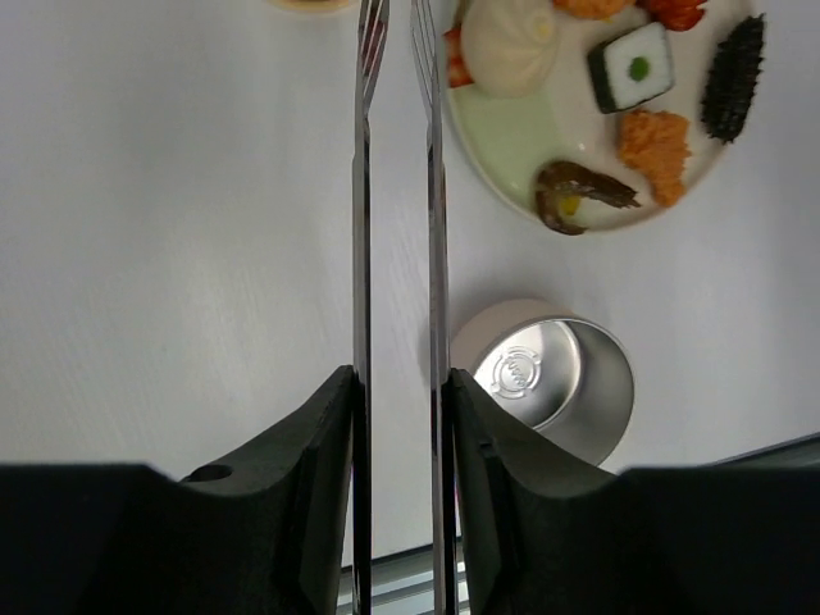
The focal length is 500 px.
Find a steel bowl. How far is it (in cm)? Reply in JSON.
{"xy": [554, 368], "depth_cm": 36.4}
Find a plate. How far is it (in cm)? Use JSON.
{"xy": [510, 135], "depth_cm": 31.7}
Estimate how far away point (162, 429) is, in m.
0.331
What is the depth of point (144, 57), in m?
0.278
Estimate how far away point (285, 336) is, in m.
0.330
